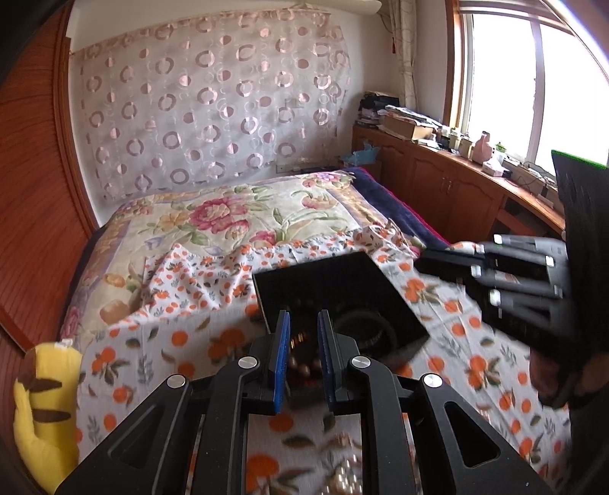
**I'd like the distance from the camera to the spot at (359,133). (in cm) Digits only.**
188.6

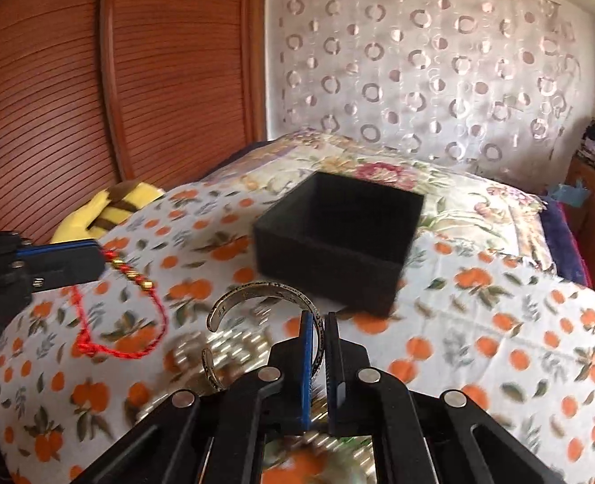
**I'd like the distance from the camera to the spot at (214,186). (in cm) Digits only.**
42.2

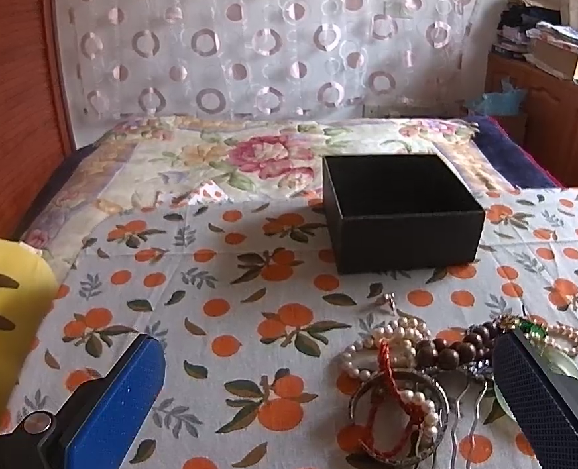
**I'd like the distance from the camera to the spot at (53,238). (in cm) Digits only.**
75.5

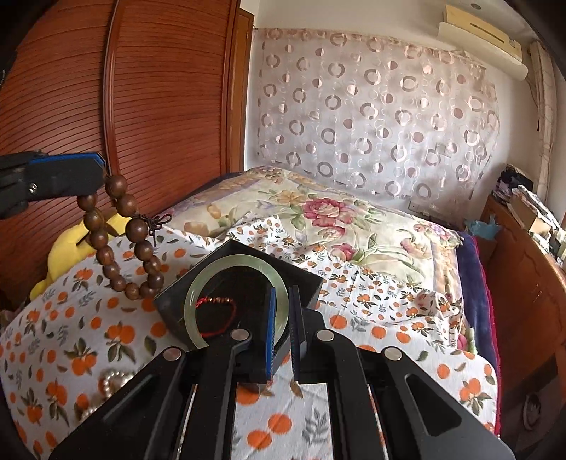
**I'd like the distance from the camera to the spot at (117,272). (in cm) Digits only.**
9.8

